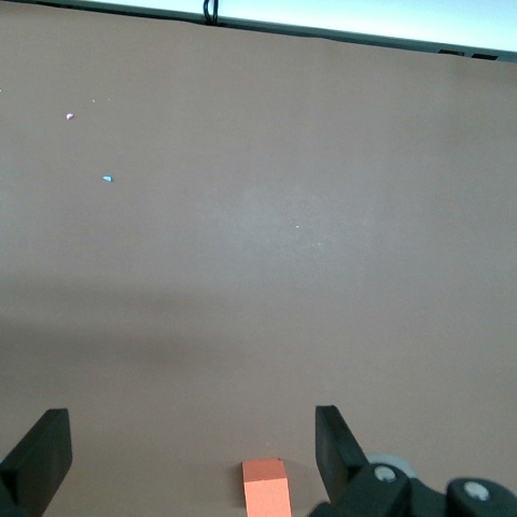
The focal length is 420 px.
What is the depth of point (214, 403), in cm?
62.2
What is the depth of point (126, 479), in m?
0.624
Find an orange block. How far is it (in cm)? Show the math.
Pixel: (267, 498)
Edges: (244, 491), (287, 486)
Size in pixels = sqrt((287 - 244)^2 + (491 - 486)^2) = 43 px
True size: about 5.9 cm
Depth = focal length * true size / size in pixels = 420 * 5.9 / 43 = 57.6 cm
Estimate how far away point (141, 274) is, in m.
0.616
